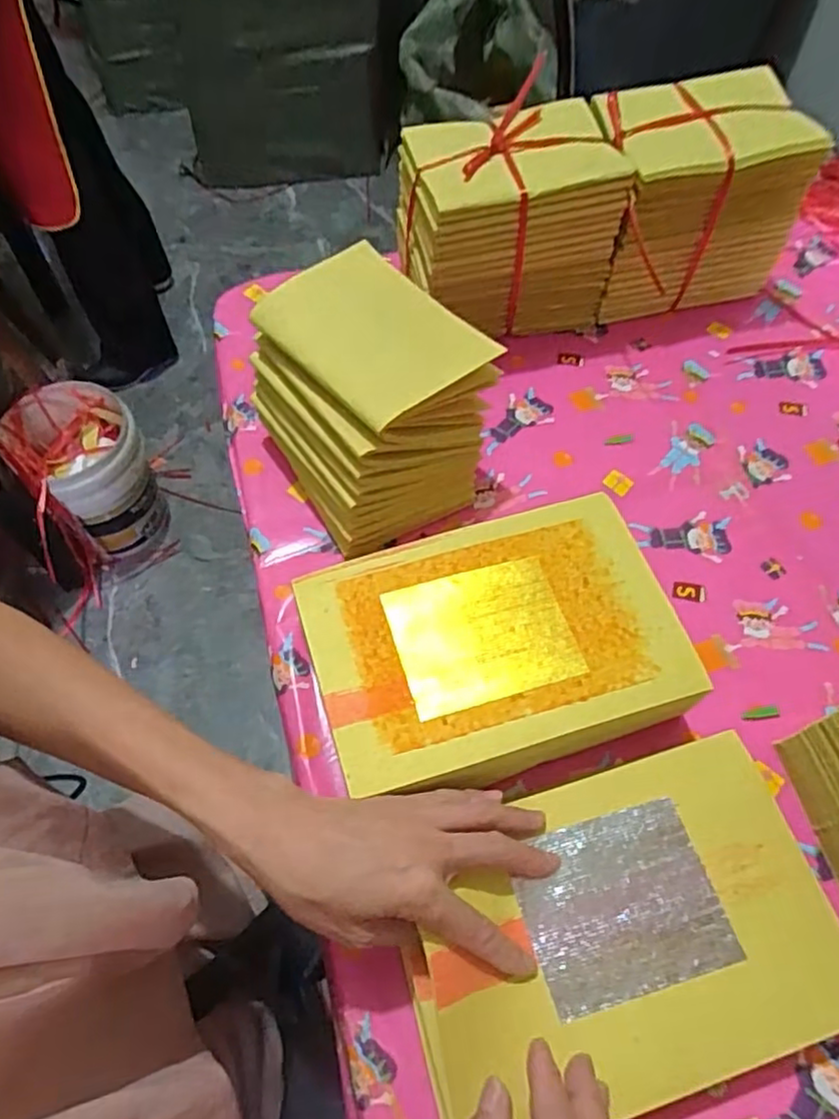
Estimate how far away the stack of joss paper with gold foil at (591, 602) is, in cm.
44.2
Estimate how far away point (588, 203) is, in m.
0.517
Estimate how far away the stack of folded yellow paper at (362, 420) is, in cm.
50.3
